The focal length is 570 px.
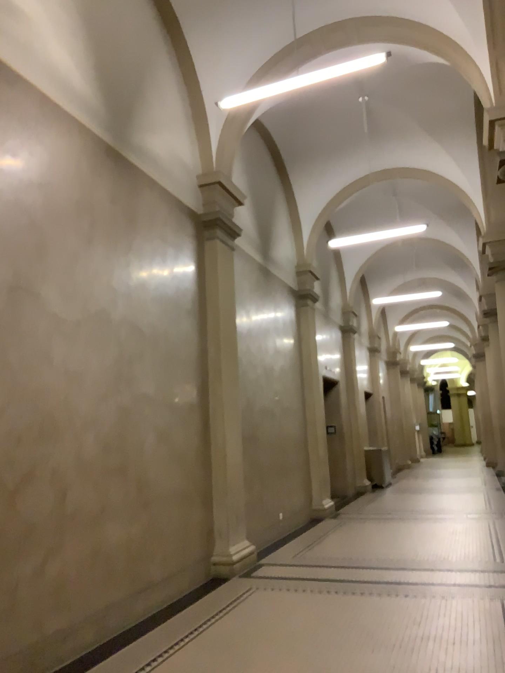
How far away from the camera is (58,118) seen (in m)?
4.56

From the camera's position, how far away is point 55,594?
393cm

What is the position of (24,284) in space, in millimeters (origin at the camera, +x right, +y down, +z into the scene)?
(-1586, -316, 3939)

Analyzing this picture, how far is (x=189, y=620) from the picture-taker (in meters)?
4.61

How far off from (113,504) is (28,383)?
1.40 metres

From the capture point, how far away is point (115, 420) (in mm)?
4836

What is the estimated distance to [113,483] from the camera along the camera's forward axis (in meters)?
4.72

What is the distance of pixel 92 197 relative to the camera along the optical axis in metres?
4.89

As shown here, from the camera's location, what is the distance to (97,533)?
4445 mm

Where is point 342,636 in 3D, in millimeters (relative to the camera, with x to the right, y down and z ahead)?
(663, 2251, 4145)

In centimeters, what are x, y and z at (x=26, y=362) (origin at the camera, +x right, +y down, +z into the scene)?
(-154, 23, 388)

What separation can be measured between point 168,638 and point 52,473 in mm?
1549

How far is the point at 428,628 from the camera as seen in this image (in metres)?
4.14

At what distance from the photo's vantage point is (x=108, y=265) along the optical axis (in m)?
4.97
